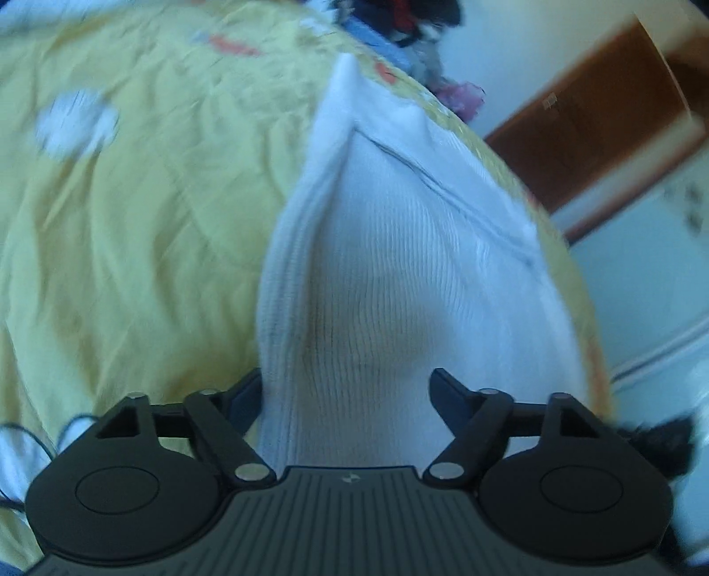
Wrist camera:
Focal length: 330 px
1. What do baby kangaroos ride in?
Their mother's pouch
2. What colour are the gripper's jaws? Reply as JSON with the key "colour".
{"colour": "black"}
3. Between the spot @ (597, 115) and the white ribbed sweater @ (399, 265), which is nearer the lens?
Should be the white ribbed sweater.
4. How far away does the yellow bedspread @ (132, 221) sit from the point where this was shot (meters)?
Roughly 0.141 metres from the viewpoint.
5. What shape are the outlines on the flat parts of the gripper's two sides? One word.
Oval
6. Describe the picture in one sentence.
A black gripper reaches over a pale ribbed garment lying on a yellow printed bedspread, with a blurry room behind.
